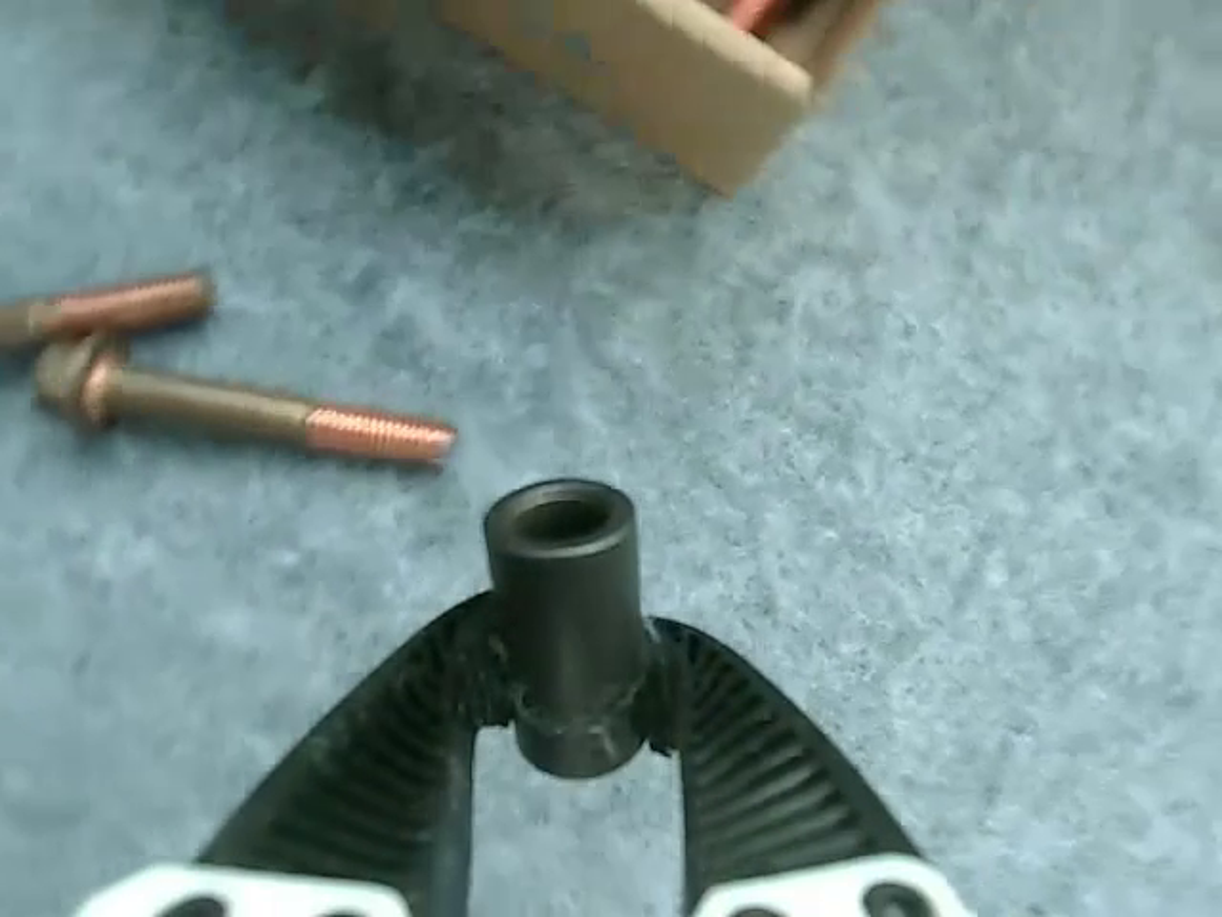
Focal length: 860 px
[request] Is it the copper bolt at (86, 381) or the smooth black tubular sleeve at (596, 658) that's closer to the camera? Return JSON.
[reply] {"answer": "smooth black tubular sleeve"}
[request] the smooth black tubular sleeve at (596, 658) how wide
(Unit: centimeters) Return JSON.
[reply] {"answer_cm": 1.8}
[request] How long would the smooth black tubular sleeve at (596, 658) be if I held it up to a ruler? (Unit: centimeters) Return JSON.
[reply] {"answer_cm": 3.8}
